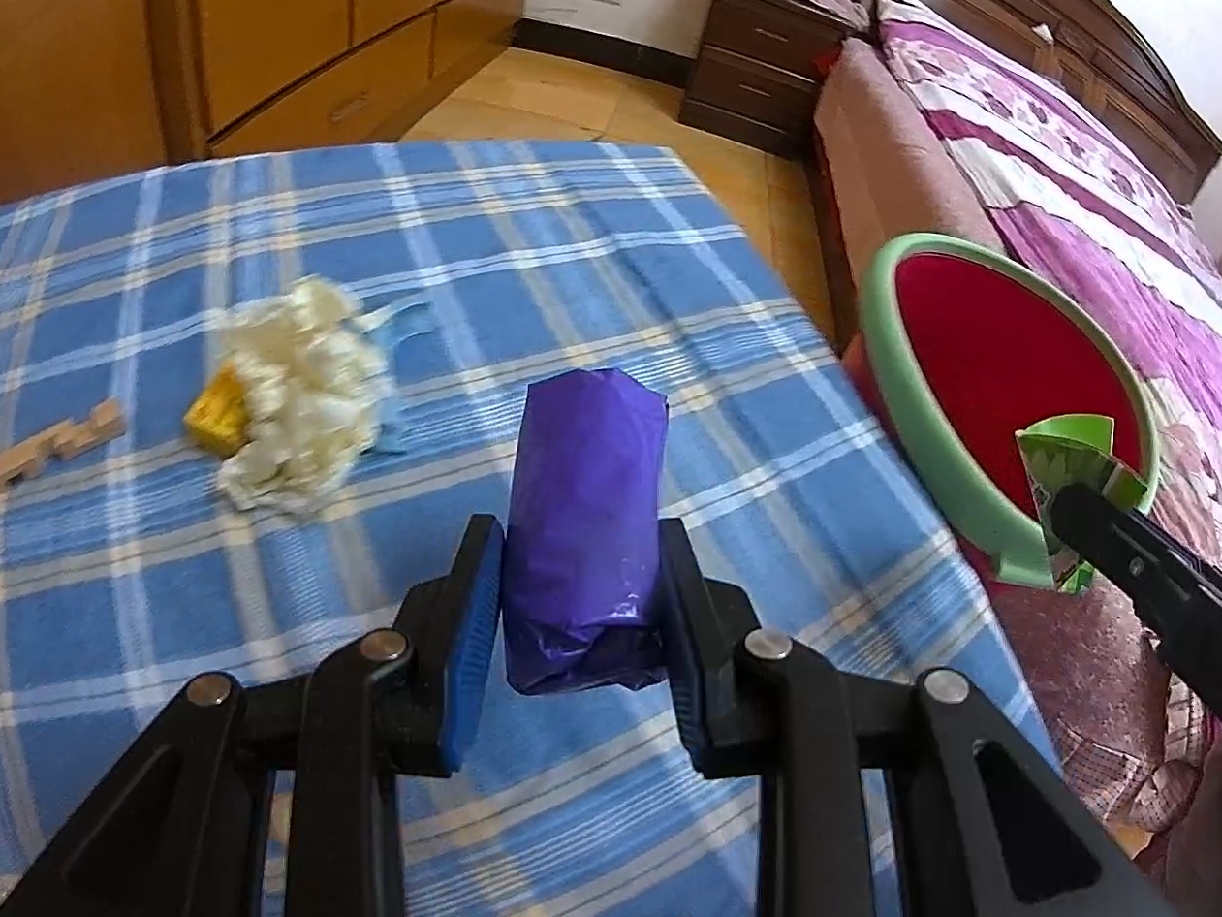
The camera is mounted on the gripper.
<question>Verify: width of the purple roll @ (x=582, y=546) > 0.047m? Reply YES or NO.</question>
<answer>NO</answer>
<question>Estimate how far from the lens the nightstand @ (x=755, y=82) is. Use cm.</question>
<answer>The camera is 160.9cm from the nightstand @ (x=755, y=82).</answer>
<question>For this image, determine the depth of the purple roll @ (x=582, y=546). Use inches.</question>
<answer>About 4.1in.</answer>
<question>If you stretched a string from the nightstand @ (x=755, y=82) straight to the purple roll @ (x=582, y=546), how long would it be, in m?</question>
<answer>Around 1.851m.</answer>
